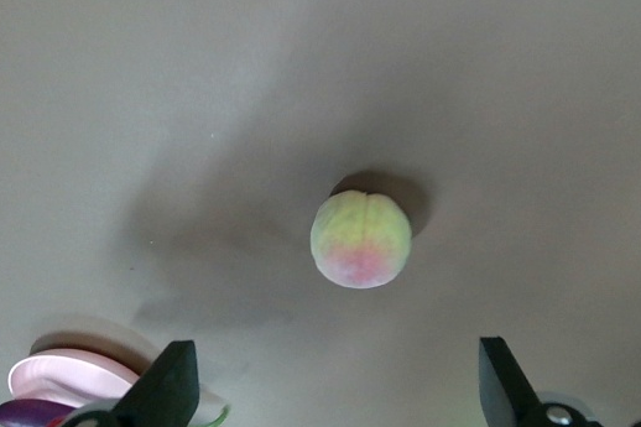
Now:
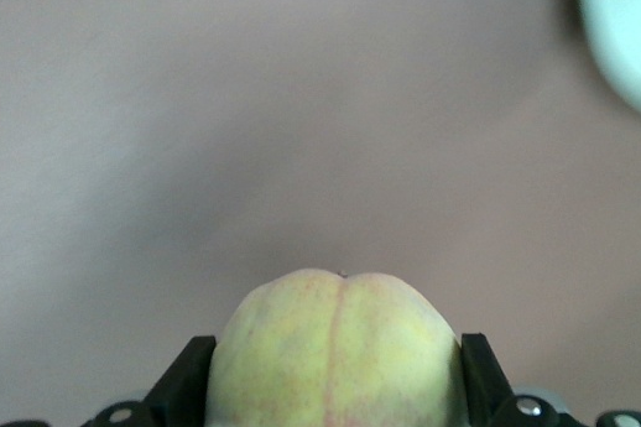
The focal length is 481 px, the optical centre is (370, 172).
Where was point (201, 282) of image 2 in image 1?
[389, 17]
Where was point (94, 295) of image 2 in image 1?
[292, 38]
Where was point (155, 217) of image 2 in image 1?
out of view
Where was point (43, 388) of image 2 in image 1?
[258, 139]
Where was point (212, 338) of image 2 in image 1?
on the gripper
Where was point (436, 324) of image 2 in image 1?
moved
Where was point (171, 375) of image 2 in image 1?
on the gripper
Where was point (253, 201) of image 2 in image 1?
out of view
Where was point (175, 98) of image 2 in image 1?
out of view
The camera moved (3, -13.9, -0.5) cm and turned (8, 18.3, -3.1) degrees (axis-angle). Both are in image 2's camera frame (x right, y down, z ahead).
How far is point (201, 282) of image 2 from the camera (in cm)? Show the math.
Match in image 1: (389, 17)
Lens distortion: small
With the camera's turn undone = (389, 17) rotated by (-8, -18.3, 3.1) degrees = (240, 82)
Shift in y = 82 - 282 = -200 px
Pixels from centre = 82 - 172 = -90 px
Depth = (focal length * move down - pixels from centre * move ahead) / shift = (481 * (-13.9) - (-90) * (-0.5)) / (-200) = (-6685.9 - 45) / (-200) = -6730.9 / (-200) = 33.7 cm
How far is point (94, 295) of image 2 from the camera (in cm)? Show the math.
Match in image 1: (292, 38)
Lens distortion: small
With the camera's turn undone = (292, 38) rotated by (-8, -18.3, 3.1) degrees = (131, 90)
Shift in y = 90 - 295 = -205 px
Pixels from centre = 90 - 172 = -82 px
Depth = (focal length * move down - pixels from centre * move ahead) / shift = (481 * (-13.9) - (-82) * (-0.5)) / (-205) = (-6685.9 - 41) / (-205) = -6726.9 / (-205) = 32.8 cm
